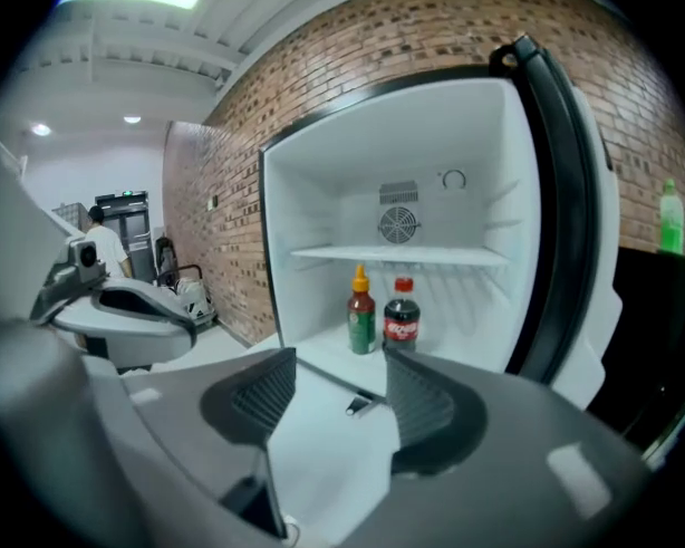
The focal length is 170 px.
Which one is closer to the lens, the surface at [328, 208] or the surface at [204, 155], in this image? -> surface at [328, 208]
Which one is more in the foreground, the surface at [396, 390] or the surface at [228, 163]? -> surface at [396, 390]
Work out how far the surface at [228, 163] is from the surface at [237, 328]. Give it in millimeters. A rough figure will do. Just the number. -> 1572
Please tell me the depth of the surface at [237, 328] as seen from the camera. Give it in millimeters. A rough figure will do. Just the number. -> 1565
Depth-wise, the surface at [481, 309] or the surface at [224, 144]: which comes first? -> surface at [481, 309]
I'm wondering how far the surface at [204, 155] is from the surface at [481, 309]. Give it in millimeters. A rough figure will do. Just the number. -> 2419
